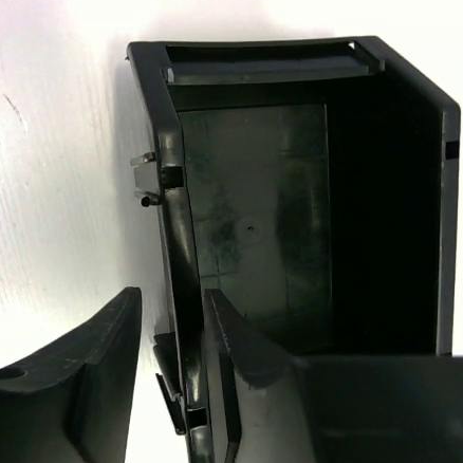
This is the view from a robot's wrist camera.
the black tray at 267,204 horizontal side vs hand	right
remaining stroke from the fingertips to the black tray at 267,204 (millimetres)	85
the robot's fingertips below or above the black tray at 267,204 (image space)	below
